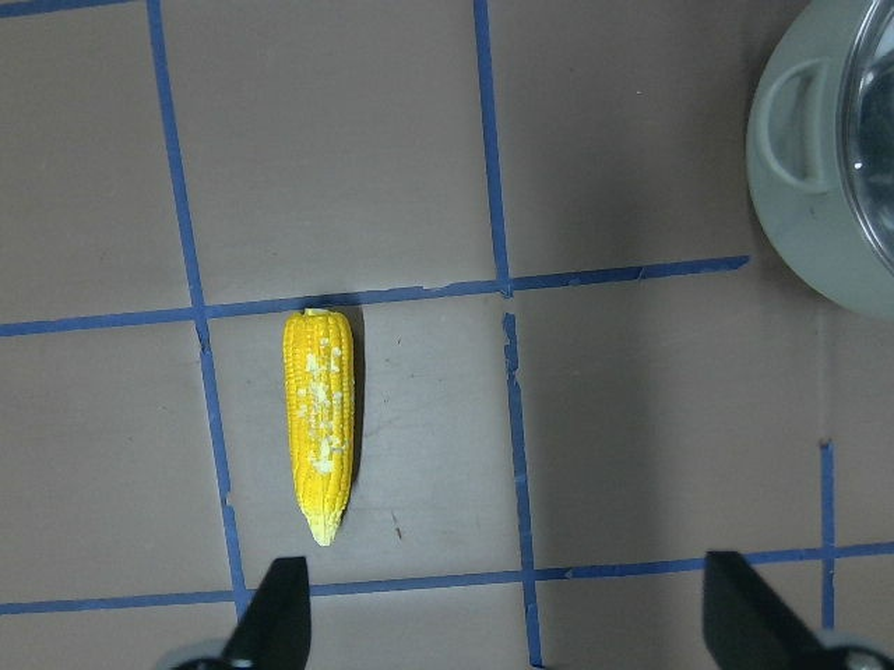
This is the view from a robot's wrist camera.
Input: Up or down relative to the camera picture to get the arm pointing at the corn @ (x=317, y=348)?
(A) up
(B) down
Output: (A) up
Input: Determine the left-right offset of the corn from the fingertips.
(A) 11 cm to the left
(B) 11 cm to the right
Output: (A) 11 cm to the left
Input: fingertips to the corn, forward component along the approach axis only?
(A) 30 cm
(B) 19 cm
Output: (A) 30 cm
